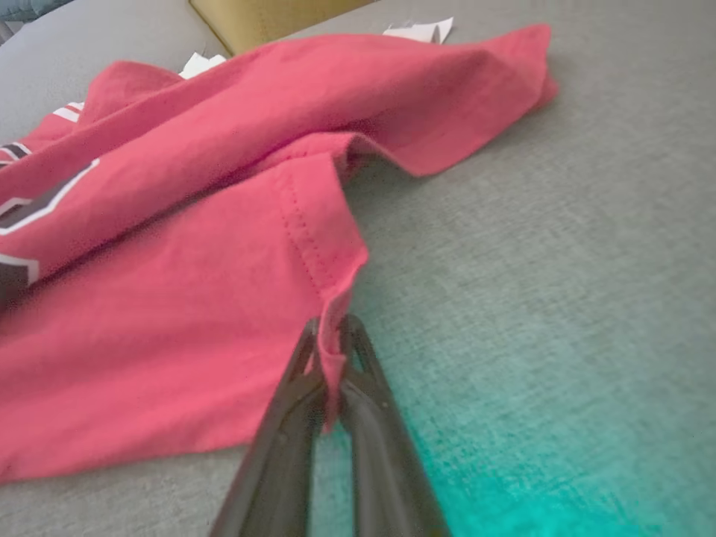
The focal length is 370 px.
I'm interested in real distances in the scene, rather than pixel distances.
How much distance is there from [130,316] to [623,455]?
13.0cm

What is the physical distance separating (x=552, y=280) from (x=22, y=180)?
189mm

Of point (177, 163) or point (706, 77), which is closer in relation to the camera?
point (177, 163)

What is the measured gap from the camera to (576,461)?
77 millimetres

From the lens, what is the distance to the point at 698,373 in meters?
0.08

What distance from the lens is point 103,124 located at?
141mm

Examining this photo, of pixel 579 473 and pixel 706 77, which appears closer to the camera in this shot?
pixel 579 473

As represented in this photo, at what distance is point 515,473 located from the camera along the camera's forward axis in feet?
0.26

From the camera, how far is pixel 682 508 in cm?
6.9

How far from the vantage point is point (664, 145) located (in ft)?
0.42

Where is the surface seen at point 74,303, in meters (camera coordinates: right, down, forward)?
(-0.090, 0.011, 0.109)

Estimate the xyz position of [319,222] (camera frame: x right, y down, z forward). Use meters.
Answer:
(-0.011, -0.013, 0.102)

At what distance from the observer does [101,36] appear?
21.81 inches

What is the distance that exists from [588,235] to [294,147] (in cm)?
9.2

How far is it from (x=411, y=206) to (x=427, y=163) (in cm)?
2.2

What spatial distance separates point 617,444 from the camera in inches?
3.07

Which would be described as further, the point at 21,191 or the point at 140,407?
the point at 21,191

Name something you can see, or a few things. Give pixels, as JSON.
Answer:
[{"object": "red hem", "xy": [333, 297]}]
